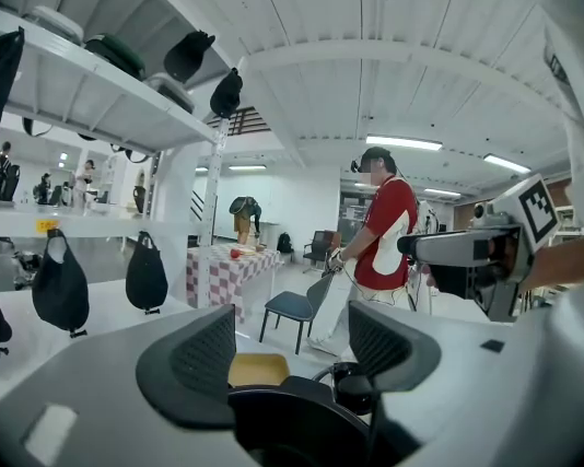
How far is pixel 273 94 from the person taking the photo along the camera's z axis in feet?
6.403

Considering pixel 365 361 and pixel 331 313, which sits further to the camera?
pixel 331 313

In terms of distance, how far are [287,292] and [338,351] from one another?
0.738m

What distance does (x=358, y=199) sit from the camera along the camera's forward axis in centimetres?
458.8

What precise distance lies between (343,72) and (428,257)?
7.715ft

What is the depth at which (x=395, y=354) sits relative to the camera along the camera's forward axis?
0.164 feet

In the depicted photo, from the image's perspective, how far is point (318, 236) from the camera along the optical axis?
392.1 centimetres

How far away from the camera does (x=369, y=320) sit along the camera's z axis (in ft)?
0.232

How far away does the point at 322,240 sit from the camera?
3848 millimetres

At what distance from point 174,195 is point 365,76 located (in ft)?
7.700

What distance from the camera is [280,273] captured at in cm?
355.5

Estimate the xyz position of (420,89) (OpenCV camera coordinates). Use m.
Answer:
(1.600, -1.756, 1.292)

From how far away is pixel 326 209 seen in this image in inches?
166.70

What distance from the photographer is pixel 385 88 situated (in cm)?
147.6

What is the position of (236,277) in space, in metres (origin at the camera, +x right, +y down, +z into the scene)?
(-0.363, 0.291, 1.050)

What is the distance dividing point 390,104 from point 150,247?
2.929 meters

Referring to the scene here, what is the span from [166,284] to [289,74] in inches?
96.25

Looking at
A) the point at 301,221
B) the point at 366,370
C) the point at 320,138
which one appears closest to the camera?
the point at 366,370

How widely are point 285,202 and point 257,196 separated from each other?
881mm

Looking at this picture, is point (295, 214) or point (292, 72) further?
point (295, 214)

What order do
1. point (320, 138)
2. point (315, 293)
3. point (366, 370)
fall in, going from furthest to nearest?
point (320, 138), point (315, 293), point (366, 370)

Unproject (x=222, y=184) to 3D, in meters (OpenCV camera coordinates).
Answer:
(-2.214, -1.551, 4.894)

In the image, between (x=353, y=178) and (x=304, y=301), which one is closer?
(x=304, y=301)
